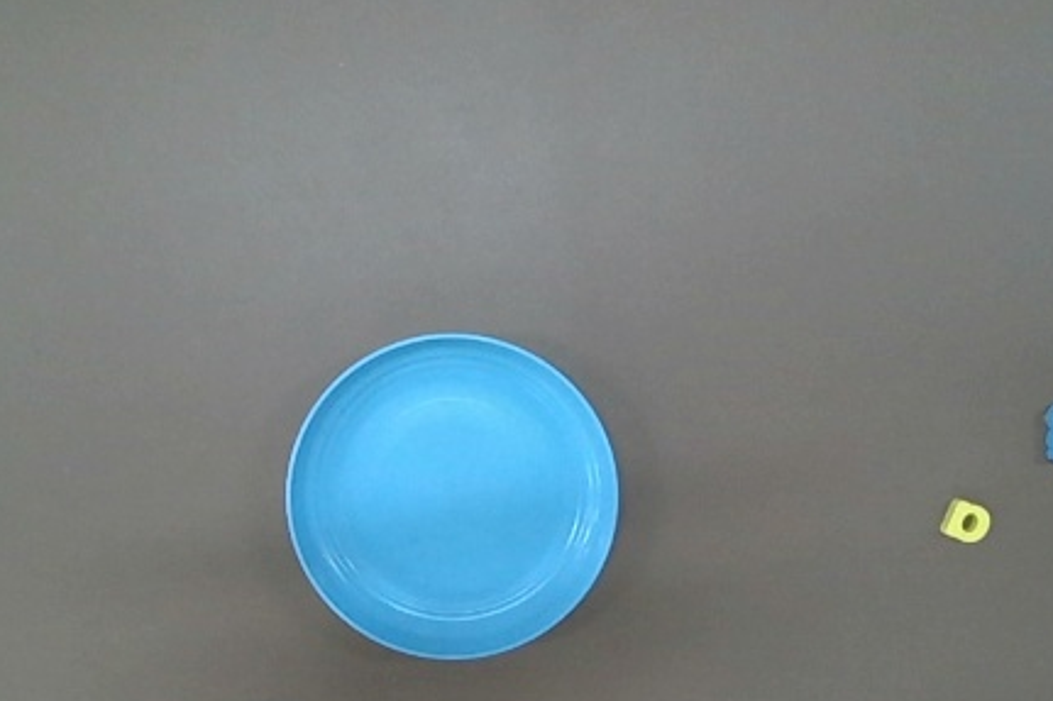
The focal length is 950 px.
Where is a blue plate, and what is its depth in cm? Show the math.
Location: (453, 487)
Edge pixels: (287, 497), (616, 497)
Size in the image = 616 - 287 = 329 px
True size ≈ 19.6 cm
Distance = focal length × true size / size in the image = 950 × 19.6 / 329 = 56.6 cm
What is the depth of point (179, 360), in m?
0.578
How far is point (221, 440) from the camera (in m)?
0.584
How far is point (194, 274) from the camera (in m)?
0.572
